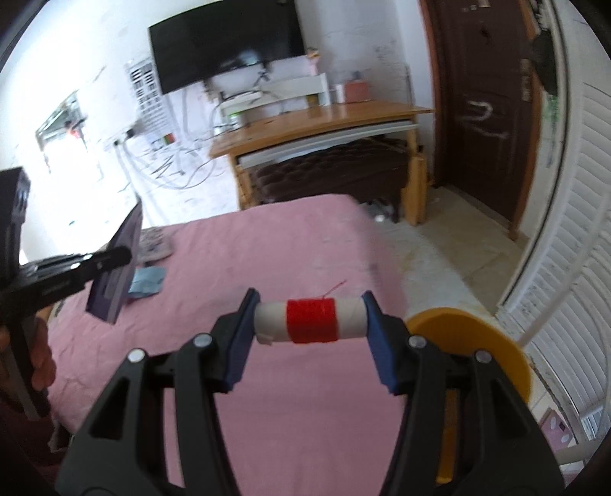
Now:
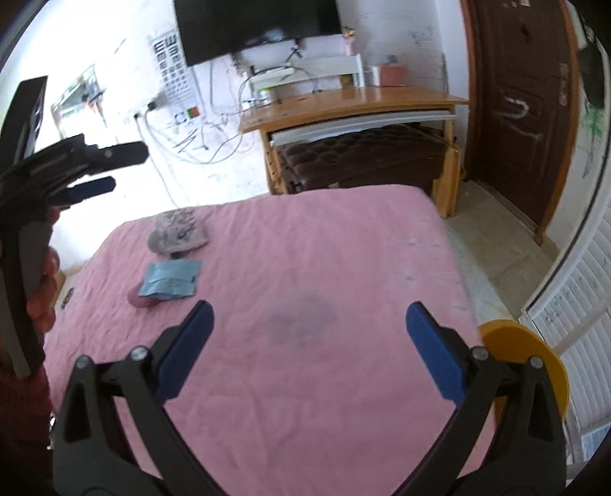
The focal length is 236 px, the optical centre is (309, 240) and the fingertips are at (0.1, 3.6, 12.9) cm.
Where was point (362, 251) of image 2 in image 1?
[285, 250]
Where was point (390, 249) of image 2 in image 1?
[308, 247]
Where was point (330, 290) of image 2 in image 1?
[256, 281]
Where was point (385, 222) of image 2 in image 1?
[309, 226]
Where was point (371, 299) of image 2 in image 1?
[286, 286]
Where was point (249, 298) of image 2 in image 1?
[197, 290]
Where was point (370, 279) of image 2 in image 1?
[288, 271]
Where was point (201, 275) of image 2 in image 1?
[165, 278]
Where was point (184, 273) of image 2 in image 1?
[153, 277]
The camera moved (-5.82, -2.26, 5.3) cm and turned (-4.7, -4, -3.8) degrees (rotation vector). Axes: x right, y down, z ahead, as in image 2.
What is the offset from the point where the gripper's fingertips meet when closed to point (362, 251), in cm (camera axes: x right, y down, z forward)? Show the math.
Match in image 1: (285, 250)
Lens distortion: small
Corrected for the turn = (285, 250) rotated by (4.7, 4, 3.8) degrees = (302, 230)
Shift in x = 302 − 362 = -60 px
Pixels from centre = 302 − 309 = -7 px
Depth = (focal length × move right − pixels from centre × move ahead) / shift = (236 × (-5.82) − (-7) × 5.3) / (-60) = (-1373.52 − (-37.1)) / (-60) = -1336.42 / (-60) = 22.3 cm
Right of the camera = (x − centre x) × depth / focal length = (362 − 309) × 22.3 / 236 = 5.0 cm
Down from the camera = (y − centre y) × depth / focal length = (251 − 240) × 22.3 / 236 = 1.0 cm
Offset = (right, down, depth) − fingertips = (5.0, 1.0, 22.3) − (0.1, 3.6, 12.9) = (4.9, -2.6, 9.4) cm
Between the fingers? no
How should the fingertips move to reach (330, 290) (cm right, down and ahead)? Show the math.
Match in image 1: (256, 281)
Lens distortion: small
Corrected for the turn = (256, 281) rotated by (4.7, 4, 3.8) degrees = (272, 258)
Shift in x = 272 − 330 = -58 px
Pixels from centre = 272 − 309 = -37 px
Depth = (focal length × move right − pixels from centre × move ahead) / shift = (236 × (-5.82) − (-37) × 5.3) / (-58) = (-1373.52 − (-196.1)) / (-58) = -1177.42 / (-58) = 20.3 cm
Right of the camera ≈ 1.9 cm
Down from the camera ≈ 4.4 cm
Offset = (right, down, depth) − fingertips = (1.9, 4.4, 20.3) − (0.1, 3.6, 12.9) = (1.8, 0.8, 7.4) cm
Between the fingers? no
